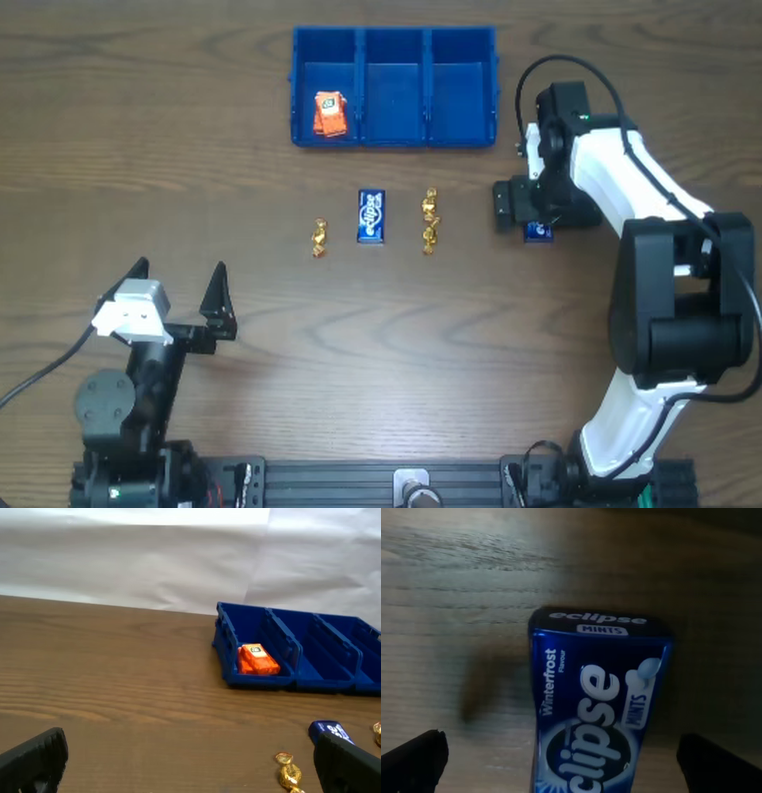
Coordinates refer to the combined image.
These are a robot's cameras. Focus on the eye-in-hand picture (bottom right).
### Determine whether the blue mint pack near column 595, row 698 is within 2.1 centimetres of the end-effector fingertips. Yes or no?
No

